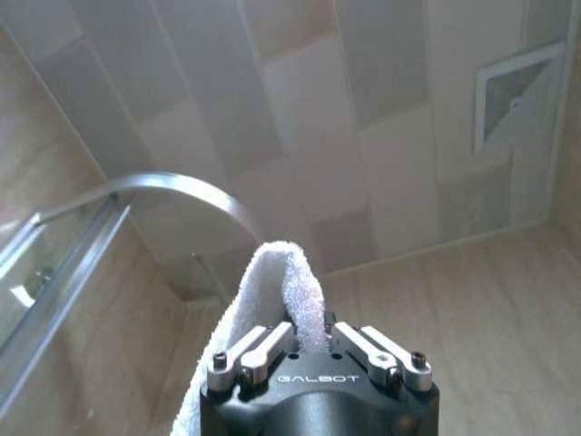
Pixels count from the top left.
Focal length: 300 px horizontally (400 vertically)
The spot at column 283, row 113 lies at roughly 40 inches from the camera.
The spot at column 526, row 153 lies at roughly 39 inches from the camera.
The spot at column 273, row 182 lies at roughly 45 inches from the camera.
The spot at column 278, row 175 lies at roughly 45 inches from the camera.
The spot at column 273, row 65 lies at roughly 37 inches from the camera.
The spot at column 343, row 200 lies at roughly 45 inches from the camera.
